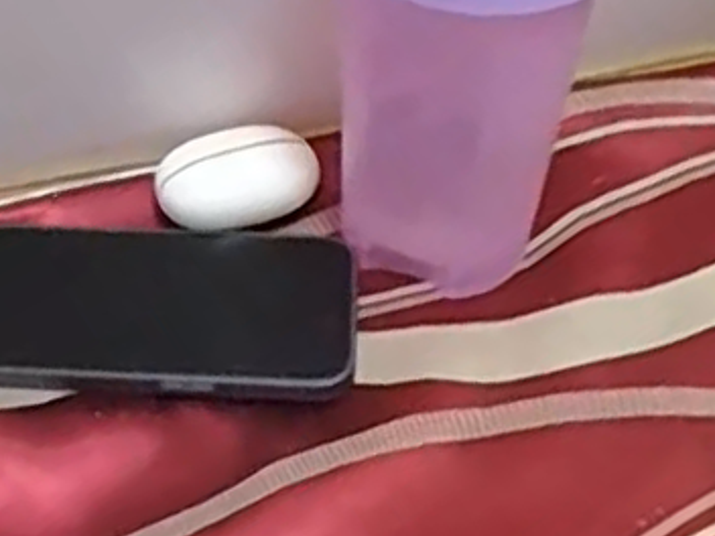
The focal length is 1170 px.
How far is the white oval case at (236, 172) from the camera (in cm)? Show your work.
Edge pixels: (154, 196), (319, 164)
Physical span ≈ 6.6 cm
Span in the image = sqrt((319 - 154)^2 + (196 - 164)^2) = 168 px
Distance from the camera = focal length * physical span / span in the image = 1170 * 6.6 / 168 = 46.0 cm
